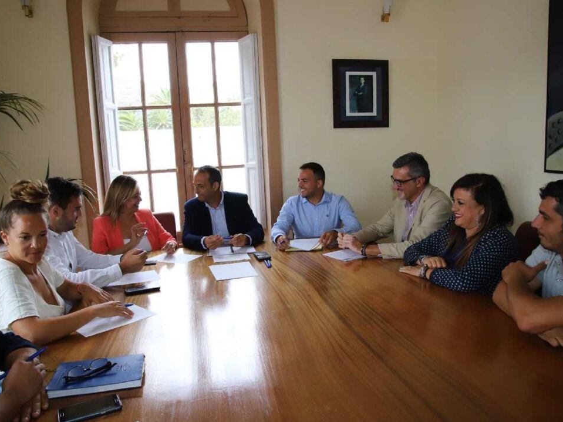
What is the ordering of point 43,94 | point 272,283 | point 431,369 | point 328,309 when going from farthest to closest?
point 43,94, point 272,283, point 328,309, point 431,369

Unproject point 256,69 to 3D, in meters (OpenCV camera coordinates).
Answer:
(-0.22, -1.23, 3.88)

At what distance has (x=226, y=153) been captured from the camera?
4222 millimetres

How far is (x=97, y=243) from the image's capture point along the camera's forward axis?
2.80 m

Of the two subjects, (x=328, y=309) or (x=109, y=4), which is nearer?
(x=328, y=309)

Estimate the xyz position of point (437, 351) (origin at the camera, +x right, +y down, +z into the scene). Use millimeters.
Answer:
(461, 417, 1323)

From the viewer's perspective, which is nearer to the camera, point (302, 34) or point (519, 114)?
point (519, 114)

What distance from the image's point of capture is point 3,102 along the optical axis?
3252mm

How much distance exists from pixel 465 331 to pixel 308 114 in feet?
9.13

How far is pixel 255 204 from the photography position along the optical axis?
422cm

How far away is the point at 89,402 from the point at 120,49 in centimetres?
356

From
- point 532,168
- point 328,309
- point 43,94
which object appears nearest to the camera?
point 328,309

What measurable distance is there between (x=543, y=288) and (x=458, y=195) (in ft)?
1.74

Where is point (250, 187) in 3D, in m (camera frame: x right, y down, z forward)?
(-0.29, -0.22, 4.18)

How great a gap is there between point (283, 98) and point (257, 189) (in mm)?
846

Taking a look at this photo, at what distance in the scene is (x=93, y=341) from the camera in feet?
4.86

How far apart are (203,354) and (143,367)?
18 centimetres

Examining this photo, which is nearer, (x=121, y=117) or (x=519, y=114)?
(x=519, y=114)

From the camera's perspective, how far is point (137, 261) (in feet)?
7.56

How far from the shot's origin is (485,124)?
136 inches

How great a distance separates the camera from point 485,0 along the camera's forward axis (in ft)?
11.1

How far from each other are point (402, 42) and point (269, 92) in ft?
4.26

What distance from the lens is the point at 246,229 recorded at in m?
3.27
